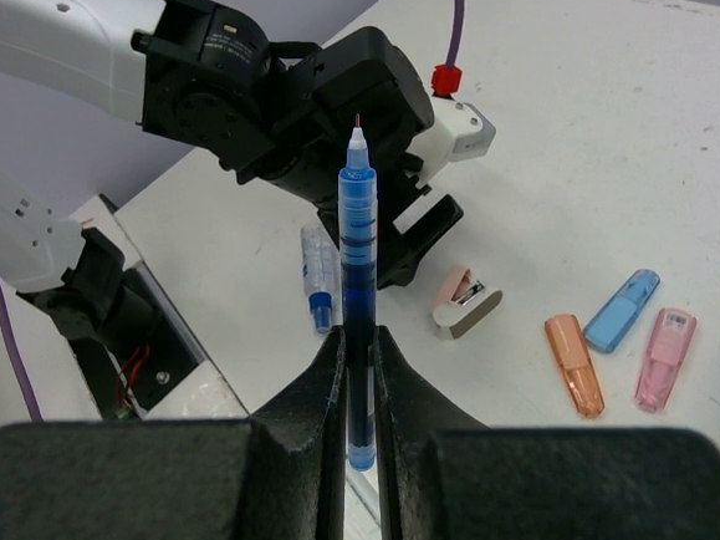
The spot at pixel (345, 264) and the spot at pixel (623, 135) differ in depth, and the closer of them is the spot at pixel (345, 264).
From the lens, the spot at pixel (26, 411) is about 56cm away.
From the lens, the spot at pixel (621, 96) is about 53cm away.
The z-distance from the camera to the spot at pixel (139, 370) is 52cm.
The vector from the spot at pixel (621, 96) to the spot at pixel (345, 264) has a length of 54cm.
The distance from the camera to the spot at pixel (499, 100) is 59cm.
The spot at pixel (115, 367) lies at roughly 55cm from the camera.
